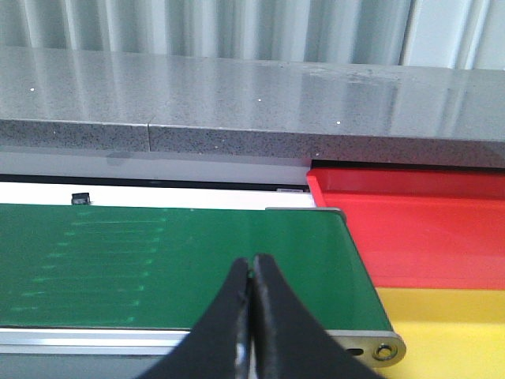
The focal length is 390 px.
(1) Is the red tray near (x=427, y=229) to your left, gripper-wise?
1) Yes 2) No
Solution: 2
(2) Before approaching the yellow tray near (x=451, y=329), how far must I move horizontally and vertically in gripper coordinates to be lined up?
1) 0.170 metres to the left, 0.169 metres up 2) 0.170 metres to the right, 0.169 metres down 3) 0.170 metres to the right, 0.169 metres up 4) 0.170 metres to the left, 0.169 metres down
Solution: 2
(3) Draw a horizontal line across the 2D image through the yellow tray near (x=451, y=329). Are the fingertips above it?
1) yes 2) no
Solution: 1
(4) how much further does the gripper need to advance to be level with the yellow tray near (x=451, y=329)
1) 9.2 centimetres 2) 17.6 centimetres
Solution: 2
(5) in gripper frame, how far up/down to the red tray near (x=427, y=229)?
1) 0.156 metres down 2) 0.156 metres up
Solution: 1
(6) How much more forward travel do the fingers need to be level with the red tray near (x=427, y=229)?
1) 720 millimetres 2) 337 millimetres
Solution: 2
